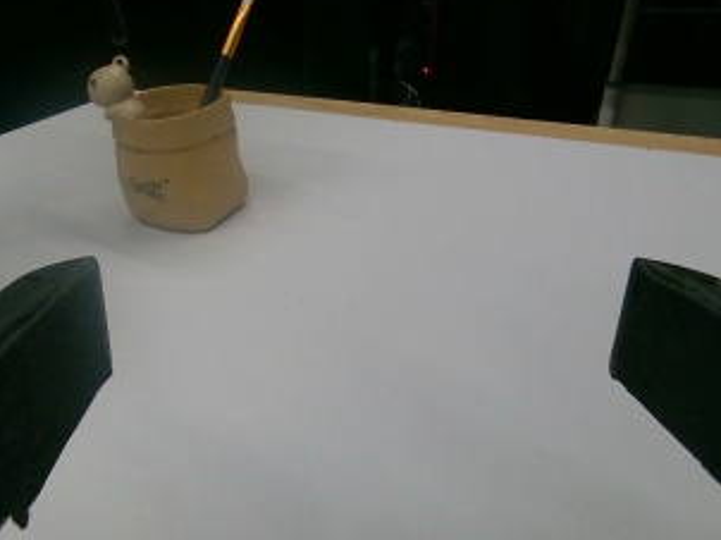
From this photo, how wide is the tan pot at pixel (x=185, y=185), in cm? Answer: 7.8
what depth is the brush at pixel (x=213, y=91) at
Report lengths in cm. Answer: 32.9
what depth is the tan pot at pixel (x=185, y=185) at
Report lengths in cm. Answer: 31.6
